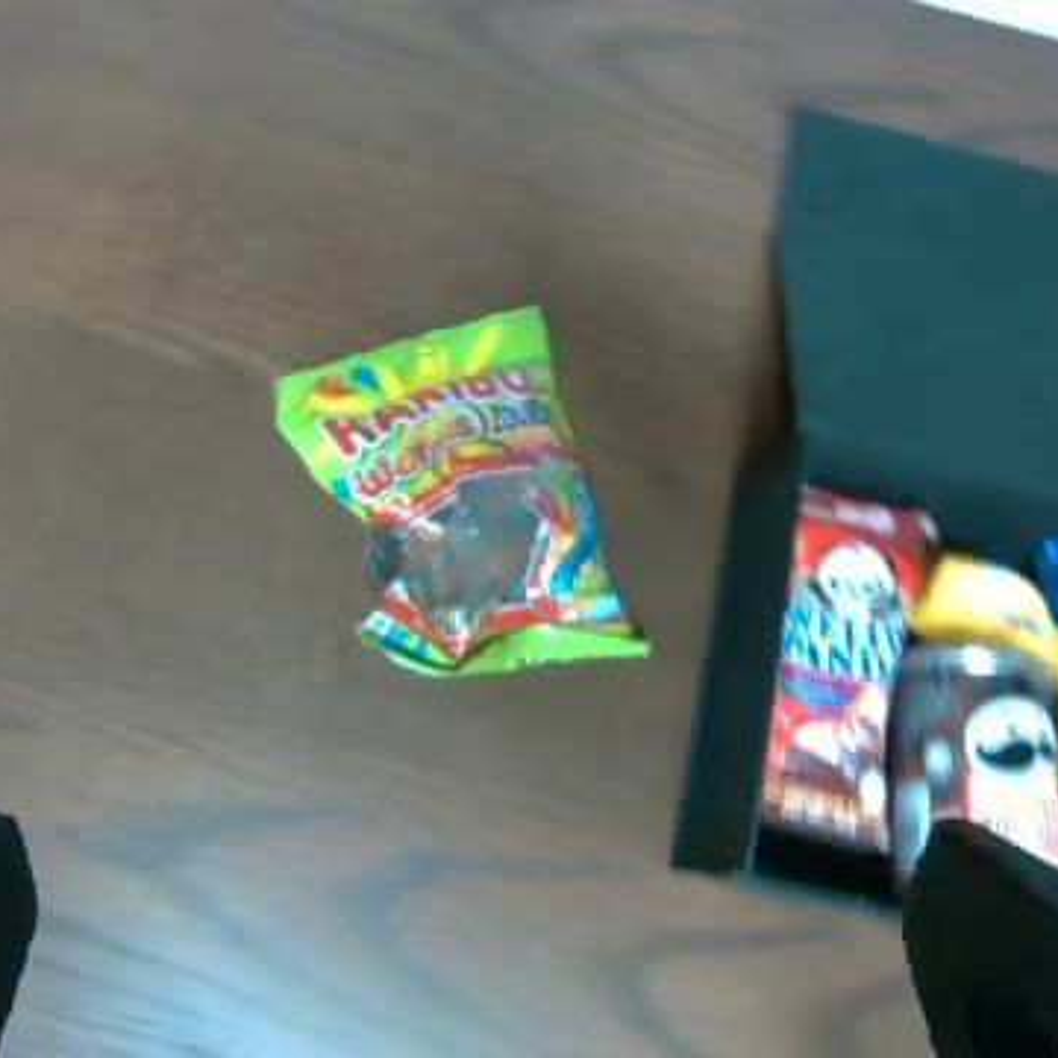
**Question:** Please compute the straight-line distance between the yellow snack packet at (980, 603) and the box at (980, 395).
**Answer:** 97 millimetres

**Question:** Whats the length of the yellow snack packet at (980, 603)
**Answer:** 52 millimetres

